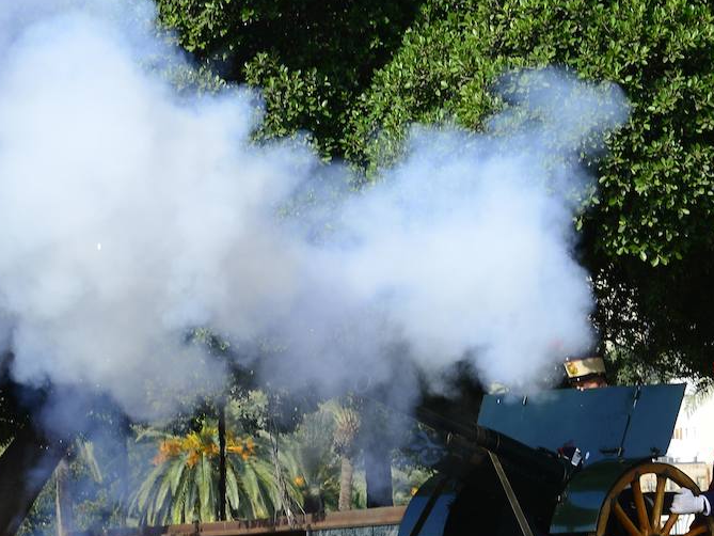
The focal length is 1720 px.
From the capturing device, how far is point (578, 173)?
13611mm

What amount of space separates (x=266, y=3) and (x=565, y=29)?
2.64 meters

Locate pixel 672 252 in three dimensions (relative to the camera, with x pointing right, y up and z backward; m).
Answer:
(2.63, 0.13, -14.36)

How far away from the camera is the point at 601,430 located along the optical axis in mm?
10414

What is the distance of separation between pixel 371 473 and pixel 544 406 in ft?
53.4

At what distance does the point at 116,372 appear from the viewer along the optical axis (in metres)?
12.2

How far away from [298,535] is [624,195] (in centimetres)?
1057

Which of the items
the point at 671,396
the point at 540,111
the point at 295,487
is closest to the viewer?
the point at 671,396

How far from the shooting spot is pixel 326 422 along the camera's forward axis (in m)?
44.2

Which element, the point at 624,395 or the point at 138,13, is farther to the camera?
the point at 138,13

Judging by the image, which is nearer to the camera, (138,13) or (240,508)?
(138,13)

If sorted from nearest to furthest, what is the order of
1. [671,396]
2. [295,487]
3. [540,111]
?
[671,396] < [540,111] < [295,487]

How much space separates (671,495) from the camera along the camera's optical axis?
10.2 metres

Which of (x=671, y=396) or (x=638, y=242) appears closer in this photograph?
(x=671, y=396)

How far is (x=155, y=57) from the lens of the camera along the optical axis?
549 inches

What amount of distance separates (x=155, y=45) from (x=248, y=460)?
31.9 m

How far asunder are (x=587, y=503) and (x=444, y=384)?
3.45 meters

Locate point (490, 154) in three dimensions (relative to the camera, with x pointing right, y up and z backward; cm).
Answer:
(103, 88, -1330)

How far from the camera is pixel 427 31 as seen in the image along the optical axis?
1501cm

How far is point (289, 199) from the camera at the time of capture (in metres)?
13.3

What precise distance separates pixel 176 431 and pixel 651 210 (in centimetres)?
1124

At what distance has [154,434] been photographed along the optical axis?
142 ft

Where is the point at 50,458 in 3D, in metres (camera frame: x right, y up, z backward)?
(-3.99, -2.48, -22.47)
